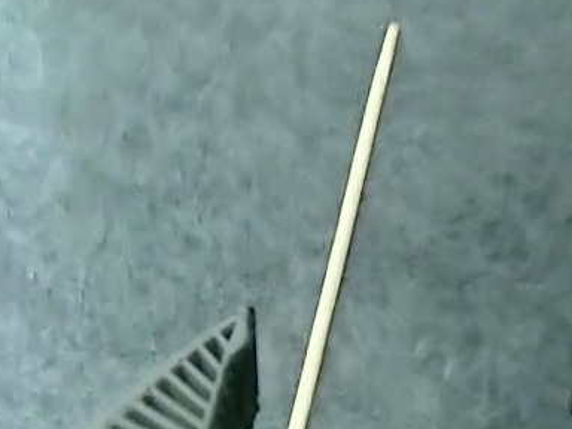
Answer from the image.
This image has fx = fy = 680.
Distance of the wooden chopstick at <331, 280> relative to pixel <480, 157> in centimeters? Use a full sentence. Pixel <480, 157> and the wooden chopstick at <331, 280> sit about 6.9 cm from each other.
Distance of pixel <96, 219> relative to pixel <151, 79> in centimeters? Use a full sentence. Pixel <151, 79> and pixel <96, 219> sit about 5.0 cm from each other.
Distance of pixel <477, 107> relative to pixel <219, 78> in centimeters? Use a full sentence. Pixel <219, 78> and pixel <477, 107> sit about 9.0 cm from each other.
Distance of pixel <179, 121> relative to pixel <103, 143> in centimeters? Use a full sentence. Pixel <103, 143> and pixel <179, 121> sit about 2.6 cm from each other.
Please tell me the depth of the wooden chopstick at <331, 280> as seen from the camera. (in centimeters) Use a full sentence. The picture puts the wooden chopstick at <331, 280> at a depth of 23.6 cm.
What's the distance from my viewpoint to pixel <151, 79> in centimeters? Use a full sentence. The z-distance from the camera to pixel <151, 79> is 23.0 cm.
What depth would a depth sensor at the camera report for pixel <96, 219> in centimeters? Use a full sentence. Relative to the camera, pixel <96, 219> sits at a depth of 22.9 cm.
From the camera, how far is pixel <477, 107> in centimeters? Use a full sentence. The z-distance from the camera to pixel <477, 107> is 23.9 cm.
